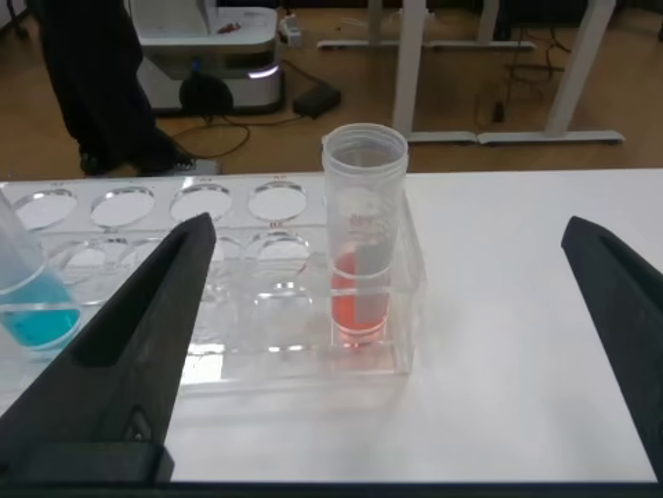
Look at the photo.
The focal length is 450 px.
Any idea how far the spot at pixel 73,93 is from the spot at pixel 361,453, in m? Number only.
1.52

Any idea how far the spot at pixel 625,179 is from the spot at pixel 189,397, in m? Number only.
0.35

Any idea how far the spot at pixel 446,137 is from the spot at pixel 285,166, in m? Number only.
0.62

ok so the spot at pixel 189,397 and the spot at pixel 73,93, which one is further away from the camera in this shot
spot at pixel 73,93

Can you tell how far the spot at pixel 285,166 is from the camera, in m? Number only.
1.58

